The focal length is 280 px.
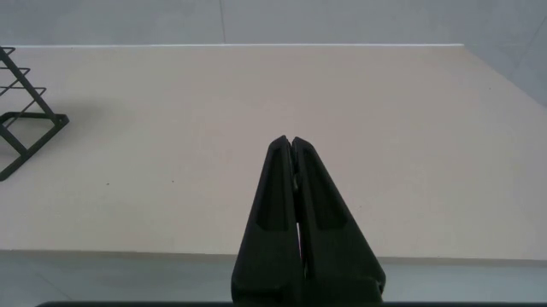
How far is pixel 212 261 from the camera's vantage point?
0.311m

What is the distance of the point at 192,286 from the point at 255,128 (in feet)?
0.785

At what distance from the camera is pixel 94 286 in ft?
1.174

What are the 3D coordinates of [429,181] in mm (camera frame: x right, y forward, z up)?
(210, 372, -38)

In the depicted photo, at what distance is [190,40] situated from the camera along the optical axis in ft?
2.444

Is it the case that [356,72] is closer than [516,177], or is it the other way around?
[516,177]

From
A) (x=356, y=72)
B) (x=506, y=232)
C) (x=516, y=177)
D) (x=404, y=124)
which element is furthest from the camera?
(x=356, y=72)

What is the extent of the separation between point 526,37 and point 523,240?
0.745 meters

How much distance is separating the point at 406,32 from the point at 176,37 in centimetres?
61.8

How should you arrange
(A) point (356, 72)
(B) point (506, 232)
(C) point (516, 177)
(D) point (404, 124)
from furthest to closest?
(A) point (356, 72) → (D) point (404, 124) → (C) point (516, 177) → (B) point (506, 232)

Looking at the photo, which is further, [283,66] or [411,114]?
[283,66]

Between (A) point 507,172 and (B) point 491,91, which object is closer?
(A) point 507,172

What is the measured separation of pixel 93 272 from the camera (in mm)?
336

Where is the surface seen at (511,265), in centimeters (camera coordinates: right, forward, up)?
(25.9, 29.9, -12.3)

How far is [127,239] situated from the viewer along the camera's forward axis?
0.315m

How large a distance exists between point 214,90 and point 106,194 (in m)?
0.257

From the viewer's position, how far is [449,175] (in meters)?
0.380

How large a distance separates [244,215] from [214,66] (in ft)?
1.195

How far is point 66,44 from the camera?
752 mm

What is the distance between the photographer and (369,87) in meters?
0.533

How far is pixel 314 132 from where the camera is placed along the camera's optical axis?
439mm

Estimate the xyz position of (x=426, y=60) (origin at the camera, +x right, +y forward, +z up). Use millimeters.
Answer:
(342, 614, 204)

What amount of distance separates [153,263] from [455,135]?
469 mm
